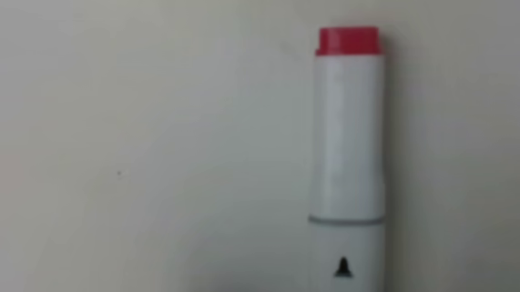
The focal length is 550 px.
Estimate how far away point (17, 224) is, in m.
0.142
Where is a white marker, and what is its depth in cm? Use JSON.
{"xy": [347, 216], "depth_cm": 11.4}
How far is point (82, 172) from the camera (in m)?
0.136
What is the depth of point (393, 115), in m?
0.122
